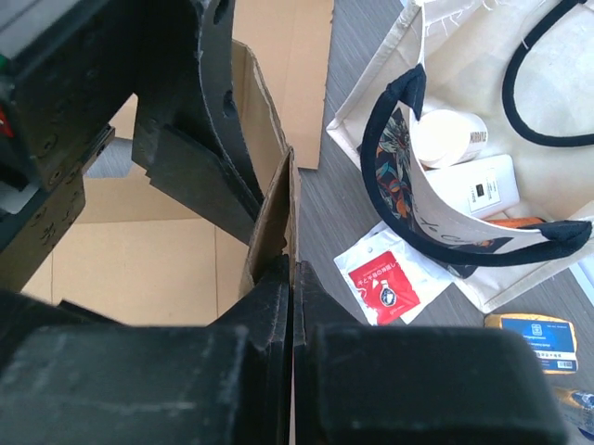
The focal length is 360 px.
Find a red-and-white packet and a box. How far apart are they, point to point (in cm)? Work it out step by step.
Red-and-white packet: pixel (393, 282), depth: about 47.3 cm
Box: pixel (139, 260), depth: about 38.7 cm
Difference in the image plane: about 29.5 cm
Depth difference = 47.3 - 38.7 = 8.6 cm
Total distance = sqrt(difference in the image plane^2 + depth difference^2) = sqrt(29.5^2 + 8.6^2) = 30.7 cm
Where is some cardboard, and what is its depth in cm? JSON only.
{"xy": [288, 32], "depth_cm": 55.7}
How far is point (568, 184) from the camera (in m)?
0.433
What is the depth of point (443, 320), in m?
0.478
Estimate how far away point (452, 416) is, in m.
0.030
